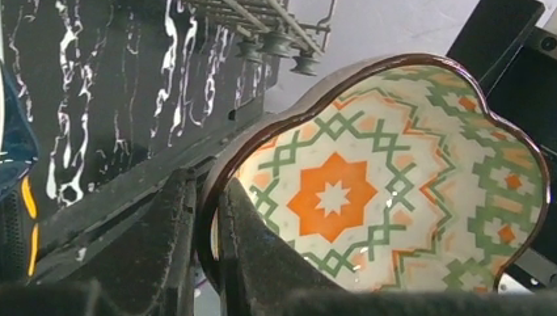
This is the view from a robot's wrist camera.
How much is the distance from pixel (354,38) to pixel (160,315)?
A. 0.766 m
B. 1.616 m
A.

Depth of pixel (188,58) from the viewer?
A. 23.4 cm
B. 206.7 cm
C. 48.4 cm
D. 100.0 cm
C.

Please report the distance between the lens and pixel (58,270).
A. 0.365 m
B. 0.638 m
A.

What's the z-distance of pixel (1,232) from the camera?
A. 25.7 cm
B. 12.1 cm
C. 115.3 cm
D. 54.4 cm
A.

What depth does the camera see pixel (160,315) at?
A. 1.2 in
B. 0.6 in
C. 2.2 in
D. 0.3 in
C.

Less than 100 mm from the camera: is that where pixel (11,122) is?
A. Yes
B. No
B.

